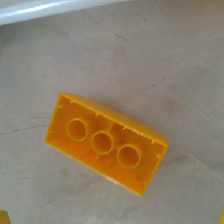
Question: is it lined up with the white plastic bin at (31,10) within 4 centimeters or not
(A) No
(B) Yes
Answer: (A)

